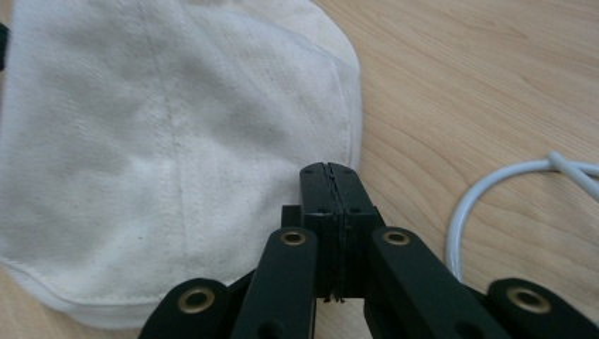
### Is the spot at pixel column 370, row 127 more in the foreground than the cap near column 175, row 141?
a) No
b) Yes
a)

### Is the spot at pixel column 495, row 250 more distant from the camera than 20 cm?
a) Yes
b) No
b)

